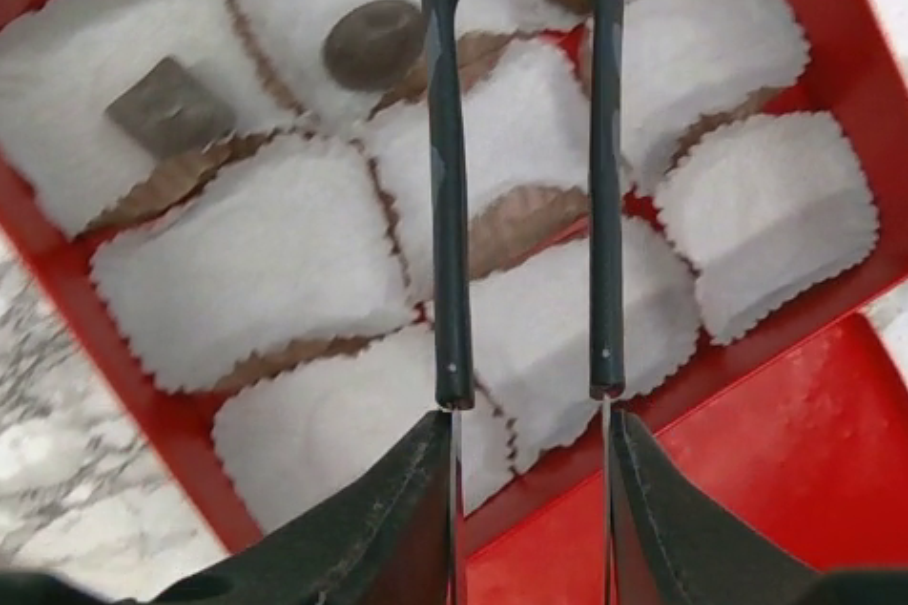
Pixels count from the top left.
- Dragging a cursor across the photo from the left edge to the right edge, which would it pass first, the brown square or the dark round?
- The brown square.
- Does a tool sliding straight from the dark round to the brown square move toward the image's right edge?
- No.
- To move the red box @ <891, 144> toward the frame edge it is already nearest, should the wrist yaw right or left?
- Left.
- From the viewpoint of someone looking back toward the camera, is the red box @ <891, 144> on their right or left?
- Left.
